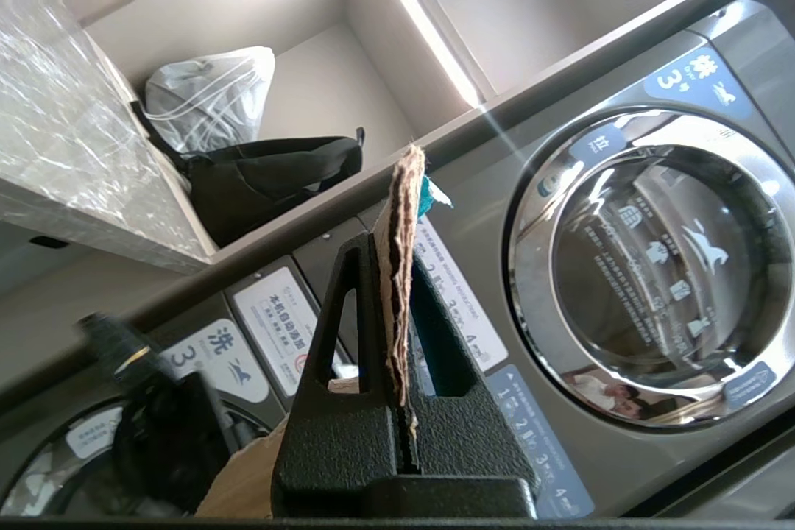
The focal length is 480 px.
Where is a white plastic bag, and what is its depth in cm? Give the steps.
Location: (205, 90)
Edge pixels: (204, 56), (222, 147)
Apparent size = √((222 - 204)² + (147 - 56)²) = 93 px
Real size ≈ 19.7 cm
Depth = focal length · real size / apparent size = 480 · 19.7 / 93 = 101.7 cm
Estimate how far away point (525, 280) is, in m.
0.74
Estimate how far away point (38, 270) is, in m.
0.76
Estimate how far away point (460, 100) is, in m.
0.78
